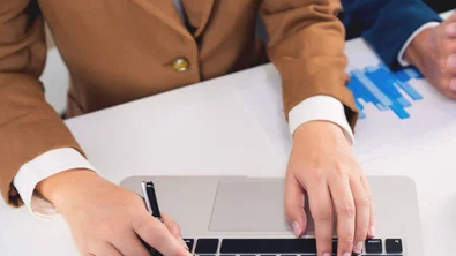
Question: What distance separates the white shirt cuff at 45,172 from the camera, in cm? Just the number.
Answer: 74.8

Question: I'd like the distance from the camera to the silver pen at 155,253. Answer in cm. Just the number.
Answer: 67.6

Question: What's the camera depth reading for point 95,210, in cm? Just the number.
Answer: 70.3

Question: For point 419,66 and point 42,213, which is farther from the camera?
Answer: point 419,66

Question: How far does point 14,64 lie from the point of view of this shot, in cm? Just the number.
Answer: 81.0

